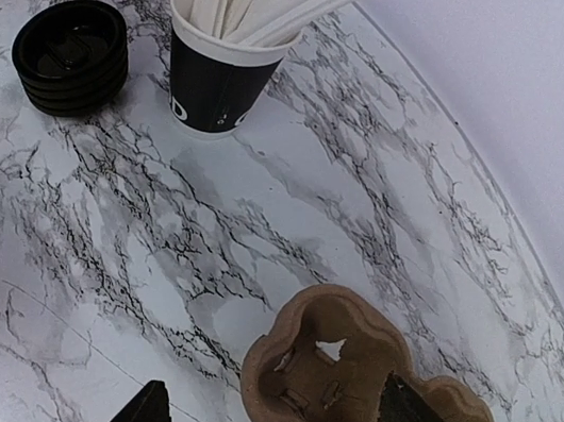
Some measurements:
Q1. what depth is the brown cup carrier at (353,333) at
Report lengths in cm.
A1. Around 22.9cm.

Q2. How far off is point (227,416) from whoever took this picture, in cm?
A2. Around 20.7cm.

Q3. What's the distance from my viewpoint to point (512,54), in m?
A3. Around 0.365m.

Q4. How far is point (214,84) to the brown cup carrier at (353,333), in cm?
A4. Around 18.6cm.

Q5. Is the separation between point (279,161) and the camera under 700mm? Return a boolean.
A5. True

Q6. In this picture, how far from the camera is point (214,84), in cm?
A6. Around 22.6cm.

